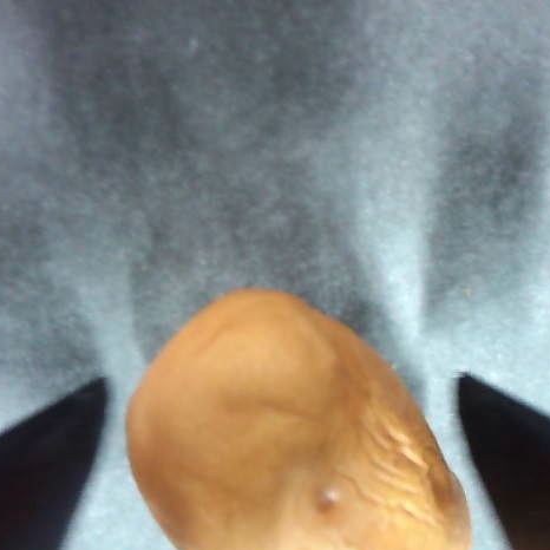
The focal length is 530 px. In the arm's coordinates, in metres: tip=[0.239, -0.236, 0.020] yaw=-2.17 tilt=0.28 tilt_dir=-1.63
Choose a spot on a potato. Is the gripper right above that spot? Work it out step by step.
Potato: at (292, 443)
Going straight down, the gripper lands at: (282, 392)
Error right in the picture ≈ -0.008 m
Error up in the picture ≈ 0.008 m (measured parallel to the ground, though from here the point appears below the landing spot)
Picture right, in the arm's axes = (cos(yaw), sin(yaw)) = (cos(-2.17), sin(-2.17)) = (-0.564, -0.826)
Picture up, in the arm's axes = (-sin(yaw), cos(yaw)) = (0.826, -0.564)
Move = error right * picture right + error up * picture up = -0.008 * (-0.564, -0.826) + 0.008 * (0.826, -0.564) = (0.011, 0.002) m
Goal = tip + move = (0.239, -0.236) + (0.011, 0.002) = (0.250, -0.234) m
Distance to move = sqrt(0.011^2 + 0.002^2) = 0.011 m
Lined up (within 0.02 m)? 0.011 < 0.02, so yes
